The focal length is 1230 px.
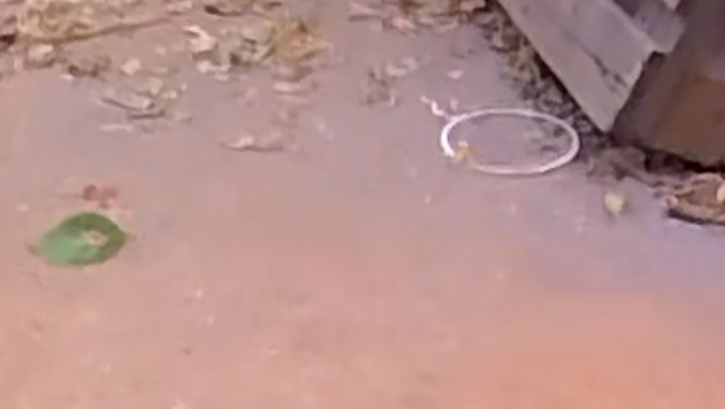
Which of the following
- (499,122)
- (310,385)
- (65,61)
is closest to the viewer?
(310,385)

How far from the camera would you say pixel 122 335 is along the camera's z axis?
3.605ft

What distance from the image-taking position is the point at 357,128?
4.918 ft

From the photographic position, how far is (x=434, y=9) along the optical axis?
1868 millimetres

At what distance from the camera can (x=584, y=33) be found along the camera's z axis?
55.16 inches

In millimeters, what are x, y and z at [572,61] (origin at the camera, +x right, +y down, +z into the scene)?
(245, -168, 1455)

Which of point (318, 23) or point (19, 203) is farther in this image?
point (318, 23)

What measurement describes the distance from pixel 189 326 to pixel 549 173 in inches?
18.80

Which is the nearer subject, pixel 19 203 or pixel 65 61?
pixel 19 203

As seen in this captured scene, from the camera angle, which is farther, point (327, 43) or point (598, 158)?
point (327, 43)

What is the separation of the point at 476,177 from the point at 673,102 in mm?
225

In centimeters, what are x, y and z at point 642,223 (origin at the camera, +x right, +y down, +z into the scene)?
(28.5, 1.9, 128.4)

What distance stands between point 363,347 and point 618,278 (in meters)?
0.268

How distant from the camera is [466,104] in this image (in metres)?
1.557

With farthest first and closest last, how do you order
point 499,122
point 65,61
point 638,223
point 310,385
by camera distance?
point 65,61 → point 499,122 → point 638,223 → point 310,385

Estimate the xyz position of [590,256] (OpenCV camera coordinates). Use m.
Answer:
(0.223, 0.050, 1.233)

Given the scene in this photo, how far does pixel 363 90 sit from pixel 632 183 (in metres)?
0.415

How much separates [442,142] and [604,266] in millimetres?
317

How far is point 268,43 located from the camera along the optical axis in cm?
174.0

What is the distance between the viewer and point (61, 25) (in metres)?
1.813

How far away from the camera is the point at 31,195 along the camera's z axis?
1.317 m

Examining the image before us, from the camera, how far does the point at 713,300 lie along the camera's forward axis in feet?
3.831

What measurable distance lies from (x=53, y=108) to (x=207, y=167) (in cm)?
28.1
